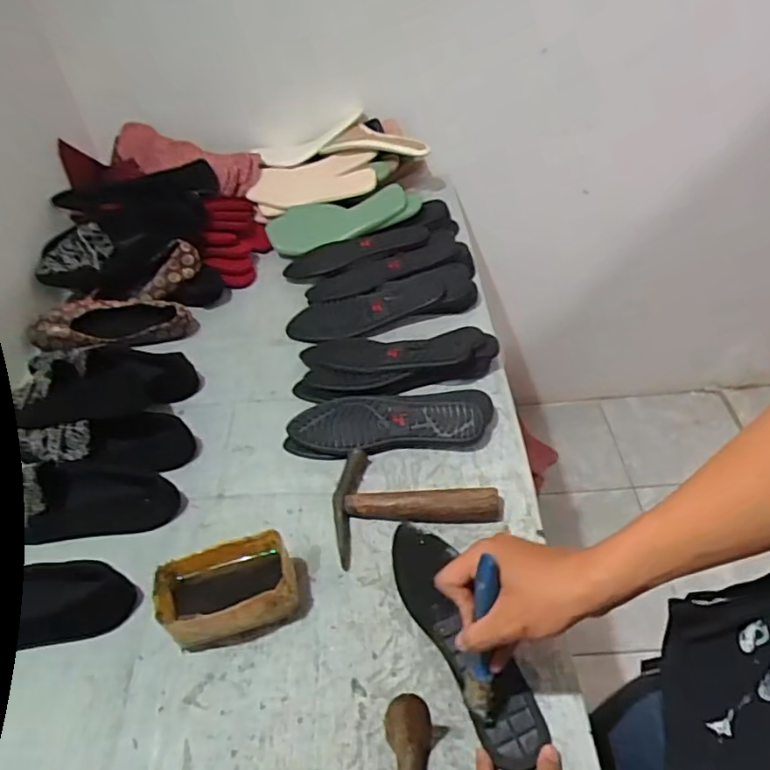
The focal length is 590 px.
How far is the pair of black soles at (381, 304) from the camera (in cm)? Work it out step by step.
Edges: (287, 333), (475, 284)
Actual size across the line of sight ~ 29.1 cm
Size in pixels = sqrt((475 - 287)**2 + (333 - 284)**2) = 194 px
Depth = focal length * actual size / size in pixels = 590 * 29.1 / 194 = 88.5 cm
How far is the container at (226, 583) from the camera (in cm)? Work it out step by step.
Edges: (155, 617), (296, 568)
Actual size across the line of sight ~ 14.5 cm
Size in pixels = sqrt((296 - 155)**2 + (617 - 568)**2) = 149 px
Depth = focal length * actual size / size in pixels = 590 * 14.5 / 149 = 57.4 cm
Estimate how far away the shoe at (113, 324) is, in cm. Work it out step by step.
Edges: (27, 330), (198, 321)
Actual size across the line of sight ~ 25.4 cm
Size in pixels = sqrt((198 - 27)**2 + (330 - 321)**2) = 171 px
Depth = focal length * actual size / size in pixels = 590 * 25.4 / 171 = 87.6 cm
